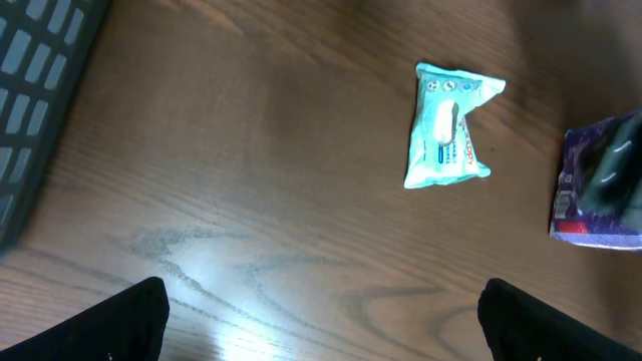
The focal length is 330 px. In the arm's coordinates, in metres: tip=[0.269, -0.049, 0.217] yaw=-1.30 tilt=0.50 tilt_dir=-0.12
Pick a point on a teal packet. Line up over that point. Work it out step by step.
Teal packet: pixel (455, 90)
Spot straight below the gripper: (273, 214)
Error right in the picture ≈ 0.184 m
Error up in the picture ≈ 0.131 m
Picture right, in the arm's axes = (cos(yaw), sin(yaw)) = (cos(-1.30), sin(-1.30)) = (0.267, -0.964)
Picture up, in the arm's axes = (-sin(yaw), cos(yaw)) = (0.964, 0.267)
Move = error right × picture right + error up × picture up = 0.184 × (0.267, -0.964) + 0.131 × (0.964, 0.267) = (0.175, -0.142) m
Target = tip + move = (0.269, -0.049) + (0.175, -0.142) = (0.444, -0.191) m
Length of the move = √(0.175² + (-0.142)²) = 0.225 m
Lined up already (within 0.02 m)? 0.225 ≥ 0.02, so no
